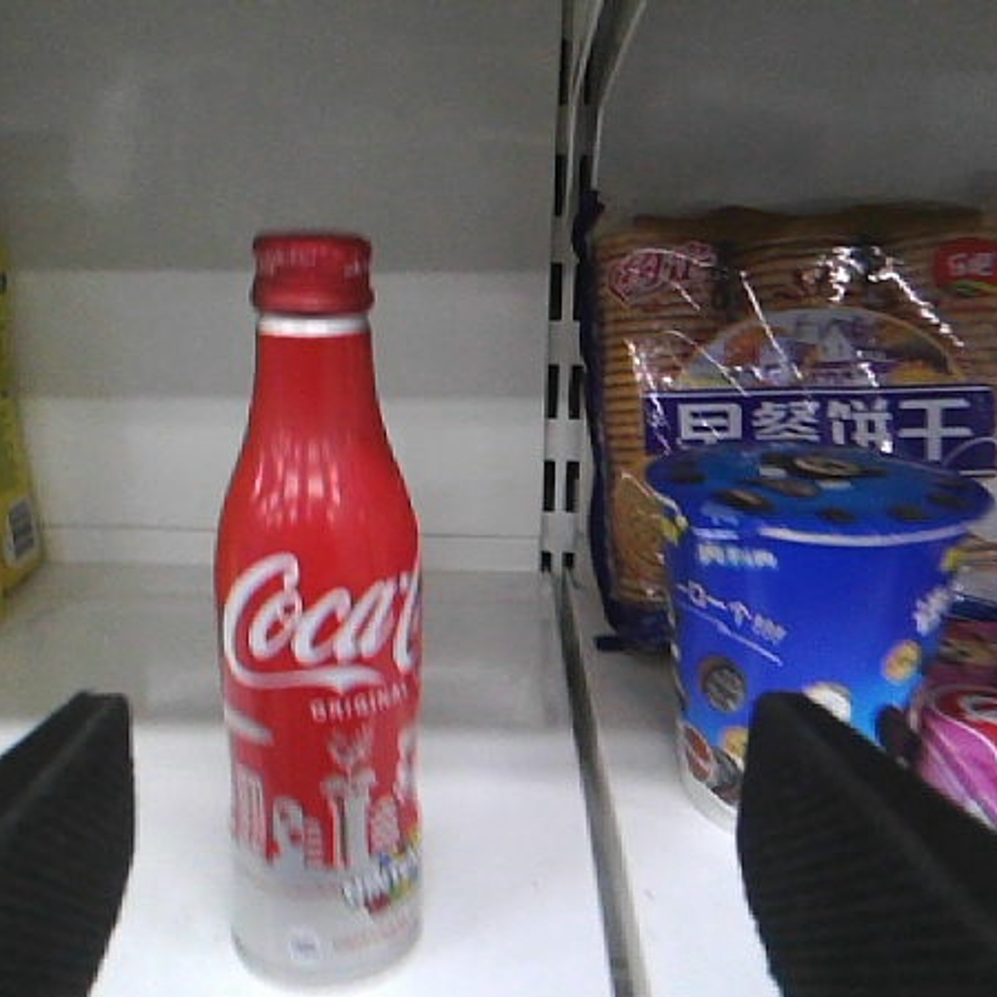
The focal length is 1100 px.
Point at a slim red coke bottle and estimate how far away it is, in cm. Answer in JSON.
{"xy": [316, 556], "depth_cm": 25.1}
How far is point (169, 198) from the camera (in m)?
0.527
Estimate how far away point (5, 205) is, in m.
0.531
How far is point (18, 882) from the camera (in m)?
0.088
